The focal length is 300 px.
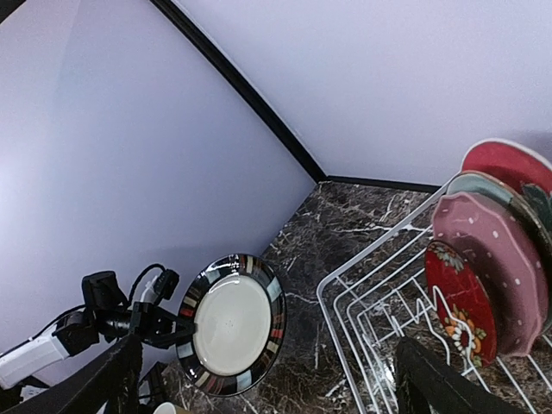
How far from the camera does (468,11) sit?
9.17 inches

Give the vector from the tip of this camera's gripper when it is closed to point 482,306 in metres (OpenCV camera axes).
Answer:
(0.195, 0.038, 0.116)

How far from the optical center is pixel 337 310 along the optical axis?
1.547ft

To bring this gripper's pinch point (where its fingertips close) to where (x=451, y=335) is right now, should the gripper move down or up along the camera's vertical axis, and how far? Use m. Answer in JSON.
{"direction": "down", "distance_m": 0.112}

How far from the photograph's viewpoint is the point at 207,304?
47.0 centimetres

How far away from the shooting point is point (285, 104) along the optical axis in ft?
2.28

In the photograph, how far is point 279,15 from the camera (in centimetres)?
45.3

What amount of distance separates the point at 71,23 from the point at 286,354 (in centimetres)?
87.6

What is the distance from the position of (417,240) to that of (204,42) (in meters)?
0.66

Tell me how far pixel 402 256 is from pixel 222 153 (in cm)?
49.4

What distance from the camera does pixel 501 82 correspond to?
0.27 metres

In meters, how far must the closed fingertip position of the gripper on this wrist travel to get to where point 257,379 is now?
0.30

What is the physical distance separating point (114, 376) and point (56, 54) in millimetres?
755

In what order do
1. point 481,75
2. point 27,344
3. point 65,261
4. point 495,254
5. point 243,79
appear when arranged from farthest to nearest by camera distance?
point 243,79 → point 65,261 → point 27,344 → point 481,75 → point 495,254

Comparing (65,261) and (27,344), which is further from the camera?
(65,261)

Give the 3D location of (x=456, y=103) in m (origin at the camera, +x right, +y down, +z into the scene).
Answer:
(0.275, -0.152, 0.353)

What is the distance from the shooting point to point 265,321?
392 mm

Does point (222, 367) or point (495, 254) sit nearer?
point (495, 254)

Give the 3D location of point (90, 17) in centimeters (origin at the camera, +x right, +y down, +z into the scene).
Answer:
(-43.8, -46.7, 53.0)

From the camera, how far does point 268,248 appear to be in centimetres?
76.7

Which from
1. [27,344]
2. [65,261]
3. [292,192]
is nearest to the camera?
[27,344]

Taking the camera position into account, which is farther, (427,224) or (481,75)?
(427,224)

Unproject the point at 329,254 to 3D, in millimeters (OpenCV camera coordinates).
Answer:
(126, 96, 599)

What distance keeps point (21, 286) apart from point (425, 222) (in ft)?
2.96

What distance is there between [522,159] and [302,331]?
441 mm

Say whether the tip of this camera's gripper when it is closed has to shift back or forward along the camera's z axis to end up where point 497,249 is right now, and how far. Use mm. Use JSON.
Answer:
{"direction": "forward", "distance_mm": 129}

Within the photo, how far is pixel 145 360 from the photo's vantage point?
0.71m
